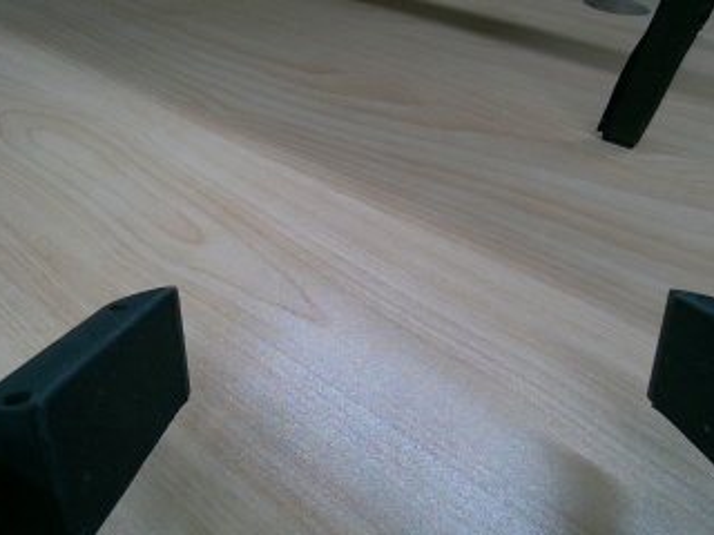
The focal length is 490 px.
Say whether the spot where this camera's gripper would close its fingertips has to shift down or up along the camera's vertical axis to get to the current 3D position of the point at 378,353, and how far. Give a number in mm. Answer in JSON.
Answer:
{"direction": "down", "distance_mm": 22}

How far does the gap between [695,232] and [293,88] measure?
9.31 inches

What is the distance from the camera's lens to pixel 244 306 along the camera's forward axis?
0.566 ft

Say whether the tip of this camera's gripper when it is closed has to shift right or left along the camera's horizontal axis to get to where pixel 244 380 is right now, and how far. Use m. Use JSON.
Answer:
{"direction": "left", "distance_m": 0.047}

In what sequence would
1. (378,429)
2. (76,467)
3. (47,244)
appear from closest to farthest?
(76,467), (378,429), (47,244)

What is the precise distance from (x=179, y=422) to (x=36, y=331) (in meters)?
0.063

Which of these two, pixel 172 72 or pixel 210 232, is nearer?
pixel 210 232

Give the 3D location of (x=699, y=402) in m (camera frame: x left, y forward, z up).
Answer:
(-0.060, 0.082, -0.024)

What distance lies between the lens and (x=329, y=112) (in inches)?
11.25

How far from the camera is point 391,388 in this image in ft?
0.493

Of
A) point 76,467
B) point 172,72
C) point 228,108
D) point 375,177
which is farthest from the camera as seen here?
point 172,72

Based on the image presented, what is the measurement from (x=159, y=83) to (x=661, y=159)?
0.983 ft

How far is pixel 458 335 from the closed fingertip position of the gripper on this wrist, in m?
0.061

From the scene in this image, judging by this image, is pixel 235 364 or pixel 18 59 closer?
pixel 235 364

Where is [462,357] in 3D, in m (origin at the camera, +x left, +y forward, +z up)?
(-0.035, 0.160, -0.030)

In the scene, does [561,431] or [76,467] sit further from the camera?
[561,431]

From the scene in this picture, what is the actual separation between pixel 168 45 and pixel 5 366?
0.910 feet

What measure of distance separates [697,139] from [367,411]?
0.272 m

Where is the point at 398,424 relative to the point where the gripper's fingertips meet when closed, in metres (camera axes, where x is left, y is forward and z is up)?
(0.001, 0.029, -0.039)

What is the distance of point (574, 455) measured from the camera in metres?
0.136

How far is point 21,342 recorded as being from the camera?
15.8cm

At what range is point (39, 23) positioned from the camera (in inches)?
14.52

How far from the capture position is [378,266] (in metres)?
0.191

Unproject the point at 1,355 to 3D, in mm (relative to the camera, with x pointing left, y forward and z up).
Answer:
(111, 154, -28)

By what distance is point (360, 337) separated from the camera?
0.164 meters

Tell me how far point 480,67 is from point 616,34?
17.5cm

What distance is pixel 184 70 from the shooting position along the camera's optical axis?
320mm
